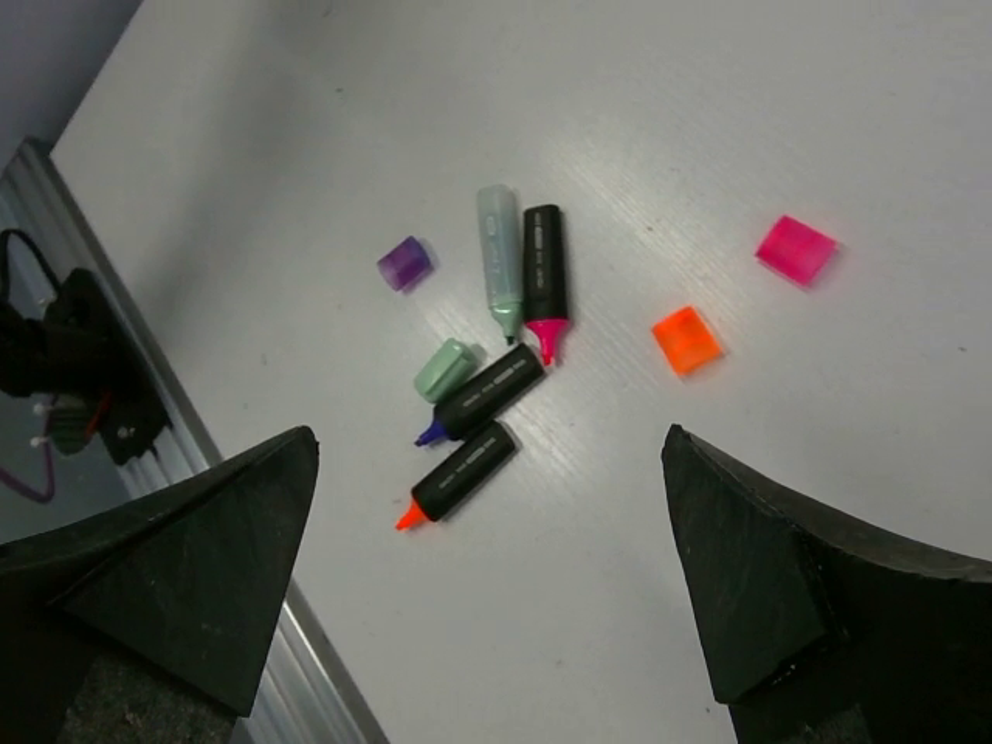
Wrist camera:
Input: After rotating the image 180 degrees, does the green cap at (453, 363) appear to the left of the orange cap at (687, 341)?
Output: no
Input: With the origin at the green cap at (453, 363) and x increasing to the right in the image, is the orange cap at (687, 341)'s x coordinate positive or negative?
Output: positive
